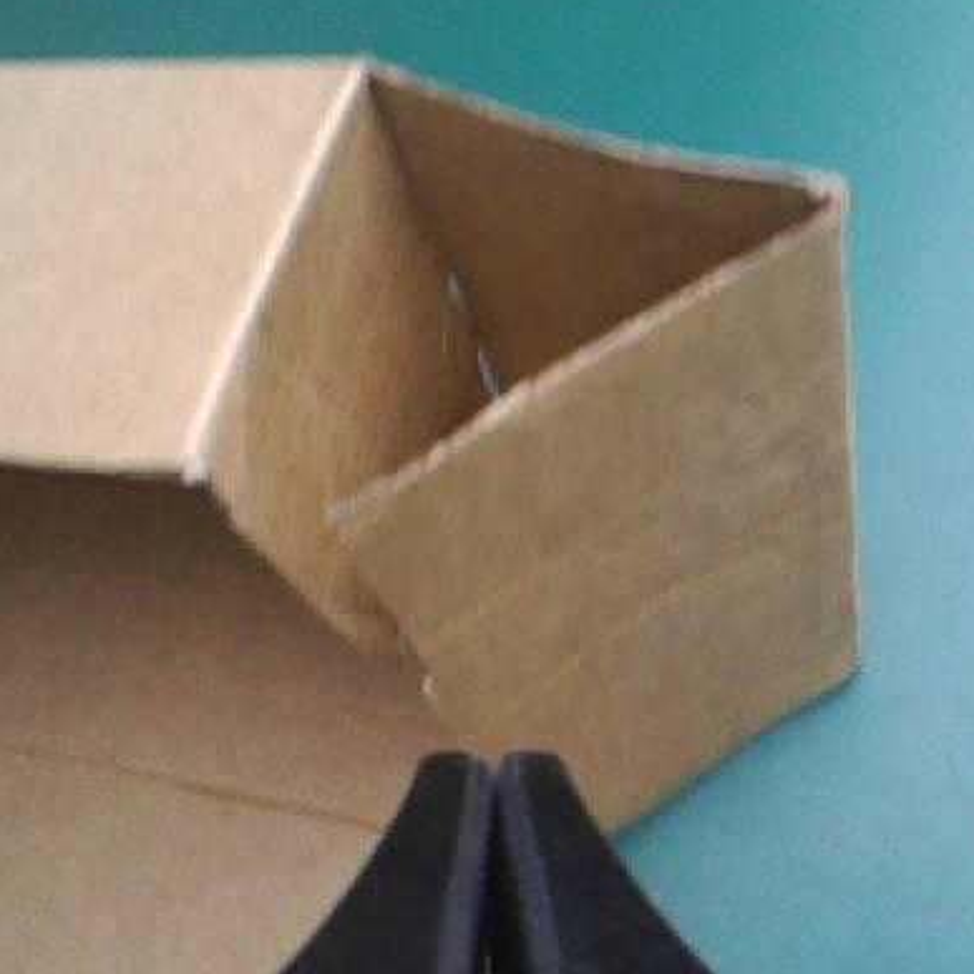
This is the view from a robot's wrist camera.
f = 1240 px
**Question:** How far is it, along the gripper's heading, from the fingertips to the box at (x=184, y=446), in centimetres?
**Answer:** Estimated 10.7 centimetres.

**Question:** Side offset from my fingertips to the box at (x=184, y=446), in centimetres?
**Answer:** From here, 5.3 centimetres left.

